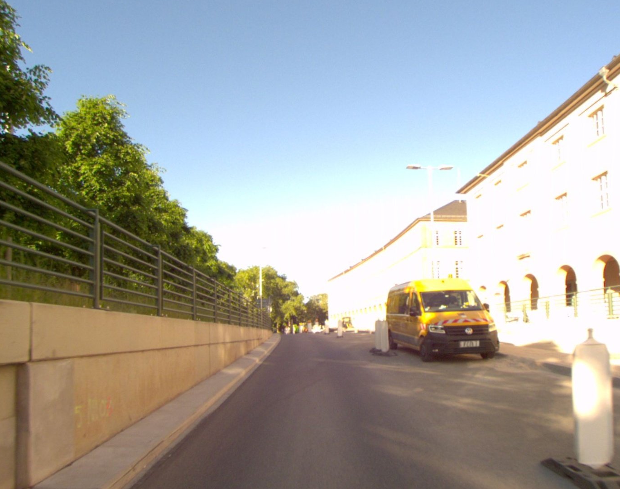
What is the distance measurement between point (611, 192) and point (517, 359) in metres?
16.7

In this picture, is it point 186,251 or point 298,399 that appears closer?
point 298,399

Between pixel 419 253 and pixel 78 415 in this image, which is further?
pixel 419 253

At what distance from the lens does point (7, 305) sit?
167 inches

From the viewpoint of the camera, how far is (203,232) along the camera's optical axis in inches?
1841

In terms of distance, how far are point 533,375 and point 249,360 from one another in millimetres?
8300

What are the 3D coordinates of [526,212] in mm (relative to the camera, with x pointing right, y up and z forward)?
(15574, 2189, 29846)

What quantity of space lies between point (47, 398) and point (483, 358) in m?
10.8

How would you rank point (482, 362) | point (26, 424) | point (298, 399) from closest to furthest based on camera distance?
point (26, 424) → point (298, 399) → point (482, 362)

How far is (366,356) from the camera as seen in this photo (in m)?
14.3

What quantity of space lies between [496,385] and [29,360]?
310 inches

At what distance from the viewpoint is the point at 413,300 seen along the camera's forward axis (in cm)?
1268

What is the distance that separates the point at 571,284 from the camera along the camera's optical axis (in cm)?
2928

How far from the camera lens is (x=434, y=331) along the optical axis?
10.9m

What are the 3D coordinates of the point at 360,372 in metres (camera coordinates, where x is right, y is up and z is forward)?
(1.34, -3.36, 10.37)

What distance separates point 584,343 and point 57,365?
1748 cm

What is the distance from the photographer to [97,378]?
4.41m

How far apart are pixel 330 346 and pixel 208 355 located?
36.4ft

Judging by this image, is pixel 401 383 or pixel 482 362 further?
pixel 482 362

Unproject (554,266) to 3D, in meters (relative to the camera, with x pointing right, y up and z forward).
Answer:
(15.83, -1.43, 26.32)

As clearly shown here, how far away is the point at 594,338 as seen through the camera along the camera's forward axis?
1550 centimetres

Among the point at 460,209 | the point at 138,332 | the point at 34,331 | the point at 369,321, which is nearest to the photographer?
the point at 34,331

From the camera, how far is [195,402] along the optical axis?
6.91 m
